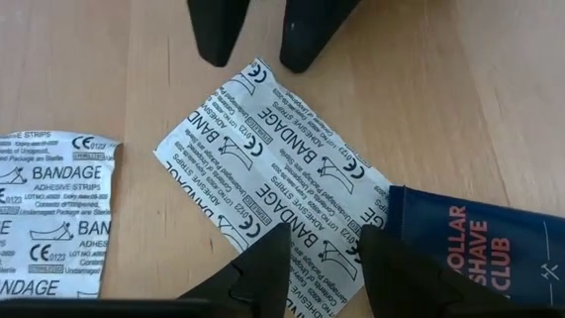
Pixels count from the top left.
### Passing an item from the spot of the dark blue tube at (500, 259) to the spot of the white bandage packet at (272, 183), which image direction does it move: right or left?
left

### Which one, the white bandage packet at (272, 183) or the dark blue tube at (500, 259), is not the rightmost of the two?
the white bandage packet

